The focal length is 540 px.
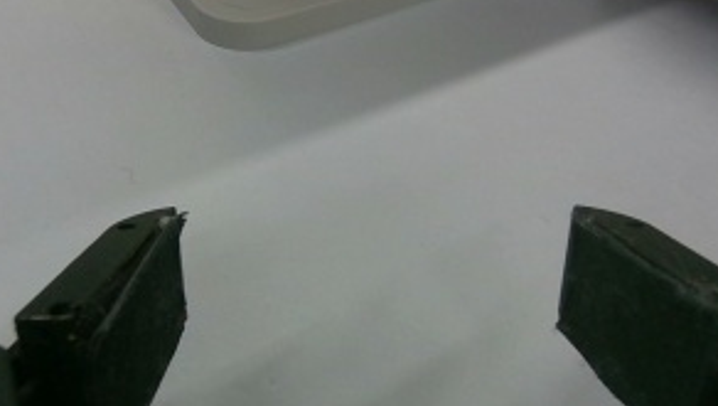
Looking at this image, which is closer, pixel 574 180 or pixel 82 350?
pixel 82 350

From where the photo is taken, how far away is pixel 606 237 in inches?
3.35

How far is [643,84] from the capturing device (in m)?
0.210

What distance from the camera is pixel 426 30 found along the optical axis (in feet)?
0.720

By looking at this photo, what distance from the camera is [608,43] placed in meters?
0.227

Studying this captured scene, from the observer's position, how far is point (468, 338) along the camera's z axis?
0.133m

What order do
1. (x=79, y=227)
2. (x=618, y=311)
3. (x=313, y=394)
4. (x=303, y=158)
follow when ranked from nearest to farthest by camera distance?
(x=618, y=311) < (x=313, y=394) < (x=79, y=227) < (x=303, y=158)

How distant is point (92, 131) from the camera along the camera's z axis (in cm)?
16.4

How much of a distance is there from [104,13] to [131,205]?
0.337 ft

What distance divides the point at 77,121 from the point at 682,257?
0.544ft

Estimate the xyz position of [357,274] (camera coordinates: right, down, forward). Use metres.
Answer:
(-0.001, 0.019, 0.142)

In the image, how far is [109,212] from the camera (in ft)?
0.478

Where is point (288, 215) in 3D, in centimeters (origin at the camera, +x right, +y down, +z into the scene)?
(-2.0, 0.4, 15.2)

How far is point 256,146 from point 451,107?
7.0 cm

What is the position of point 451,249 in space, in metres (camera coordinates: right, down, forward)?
(0.025, 0.013, 0.150)

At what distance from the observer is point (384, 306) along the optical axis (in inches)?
5.39

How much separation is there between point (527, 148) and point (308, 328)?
98 millimetres

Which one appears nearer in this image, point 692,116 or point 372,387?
point 372,387

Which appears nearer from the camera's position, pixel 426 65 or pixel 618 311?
pixel 618 311

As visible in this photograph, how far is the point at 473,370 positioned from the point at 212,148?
0.099 meters

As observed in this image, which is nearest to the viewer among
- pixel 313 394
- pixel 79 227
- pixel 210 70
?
pixel 313 394

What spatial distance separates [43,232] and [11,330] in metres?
0.029

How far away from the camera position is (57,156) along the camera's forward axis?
15.6 cm
